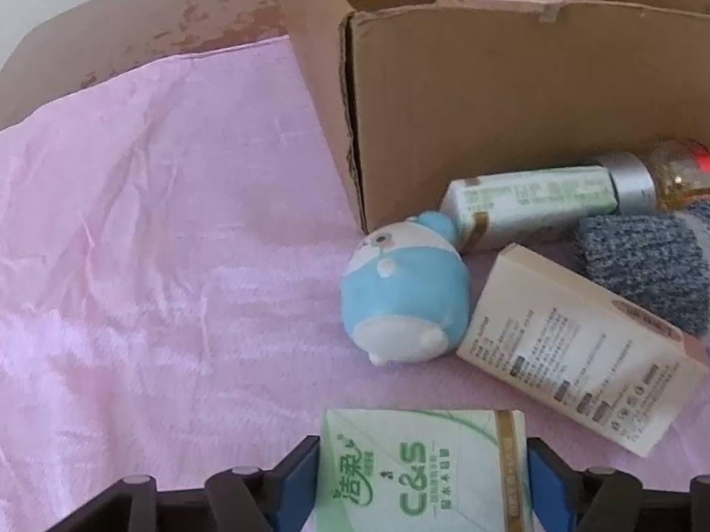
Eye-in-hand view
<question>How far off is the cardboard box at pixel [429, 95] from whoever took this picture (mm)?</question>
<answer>About 154 millimeters from the camera.</answer>
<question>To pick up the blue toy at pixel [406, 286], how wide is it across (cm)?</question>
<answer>About 4 centimeters across.</answer>
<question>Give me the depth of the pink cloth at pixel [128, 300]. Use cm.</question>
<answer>19 centimeters, roughly.</answer>
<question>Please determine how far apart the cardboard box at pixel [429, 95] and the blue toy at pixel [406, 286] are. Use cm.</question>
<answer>I get 7 centimeters.</answer>
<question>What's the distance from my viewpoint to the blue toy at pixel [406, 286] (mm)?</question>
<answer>About 153 millimeters from the camera.</answer>
